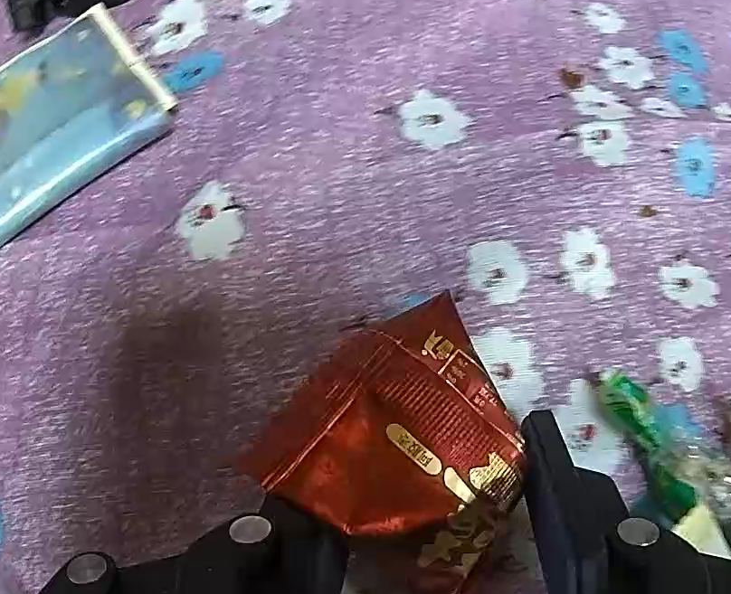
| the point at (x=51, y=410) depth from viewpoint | 12 centimeters |
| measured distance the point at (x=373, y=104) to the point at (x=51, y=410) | 13 centimeters |
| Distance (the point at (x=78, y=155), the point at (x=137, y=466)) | 9 centimeters |
